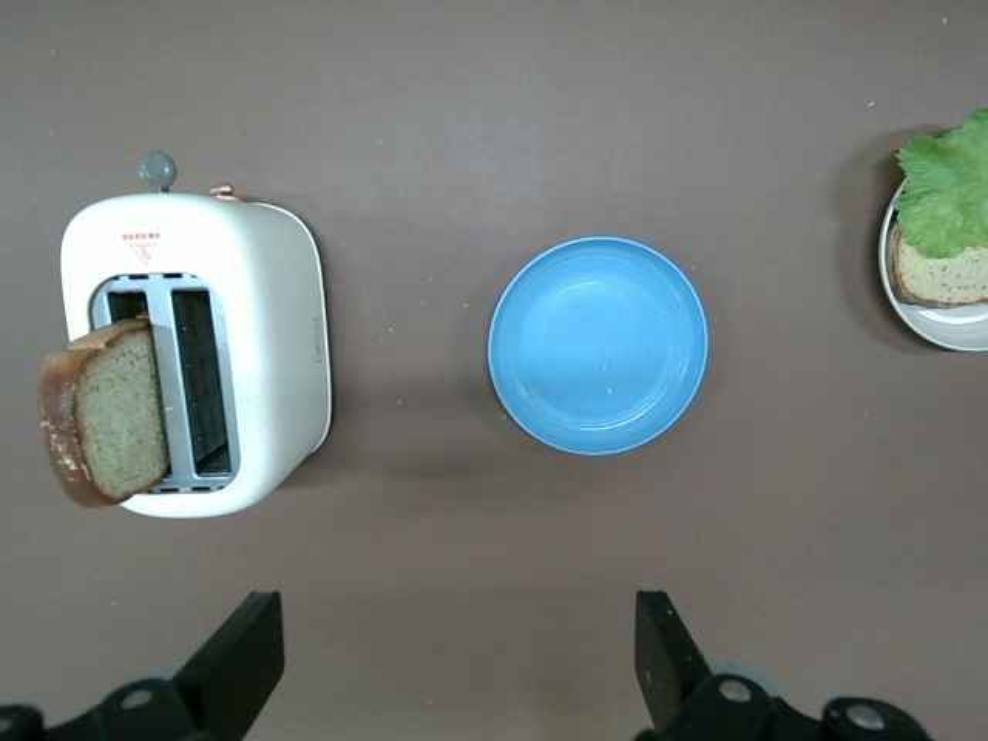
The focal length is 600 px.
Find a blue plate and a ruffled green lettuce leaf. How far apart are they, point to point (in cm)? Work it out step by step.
Blue plate: pixel (598, 328), depth ≈ 55.2 cm
Ruffled green lettuce leaf: pixel (942, 204), depth ≈ 50.5 cm
Gap across the image ≈ 30.4 cm
Depth gap = 55.2 - 50.5 = 4.7 cm
Total distance = √(gap across the image² + depth gap²) = √(30.4² + 4.7²) = 30.8 cm
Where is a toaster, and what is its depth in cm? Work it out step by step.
Position in the image: (221, 269)
Edges: (183, 193), (215, 514)
Size in the image = √((215 - 183)² + (514 - 193)²) = 323 px
Physical size ≈ 21.7 cm
Distance from the camera = focal length · physical size / size in the image = 600 · 21.7 / 323 = 40.3 cm
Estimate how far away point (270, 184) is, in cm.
52.7
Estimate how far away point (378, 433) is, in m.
0.575
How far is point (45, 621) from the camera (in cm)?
60.8
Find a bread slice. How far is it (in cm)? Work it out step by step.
Position in the image: (101, 392)
Edges: (89, 334), (114, 503)
Size in the image = √((114 - 89)² + (503 - 334)²) = 171 px
Physical size ≈ 10.3 cm
Distance from the camera = focal length · physical size / size in the image = 600 · 10.3 / 171 = 36.1 cm
